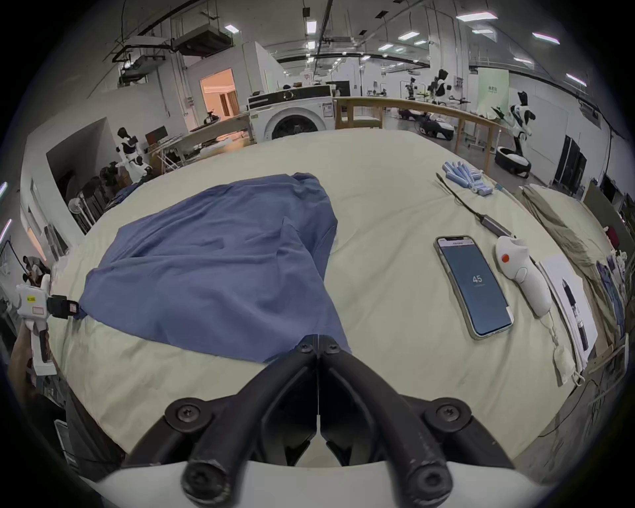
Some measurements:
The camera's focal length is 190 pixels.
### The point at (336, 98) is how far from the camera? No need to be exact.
99 cm.

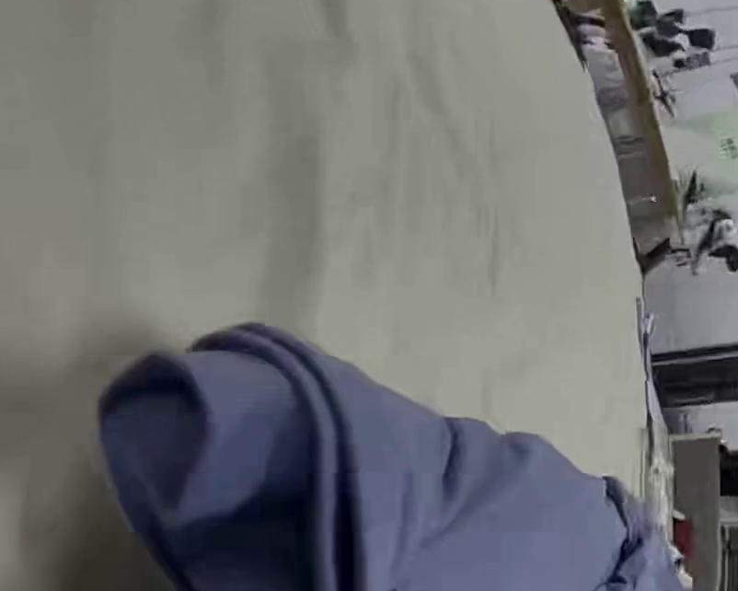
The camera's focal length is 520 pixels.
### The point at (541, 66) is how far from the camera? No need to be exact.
58 cm.

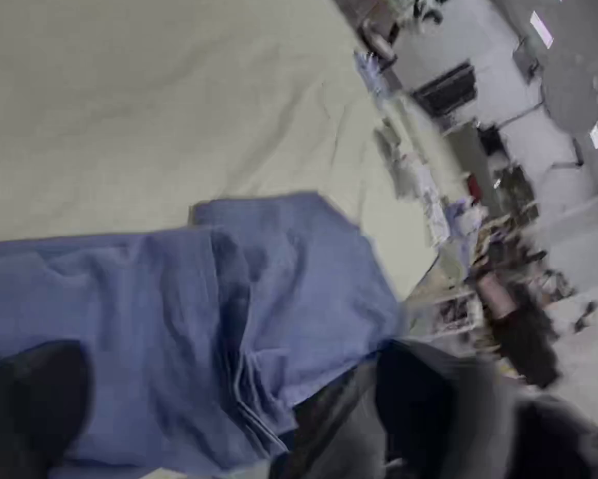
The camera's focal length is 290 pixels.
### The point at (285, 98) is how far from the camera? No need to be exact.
32 cm.

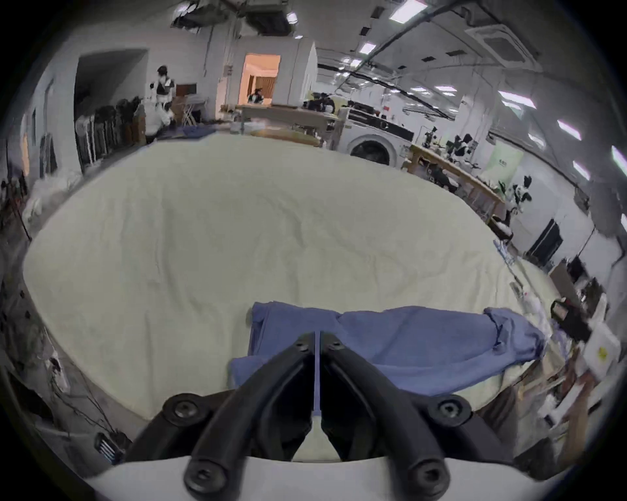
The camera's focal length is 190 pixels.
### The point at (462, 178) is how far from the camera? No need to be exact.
135 cm.

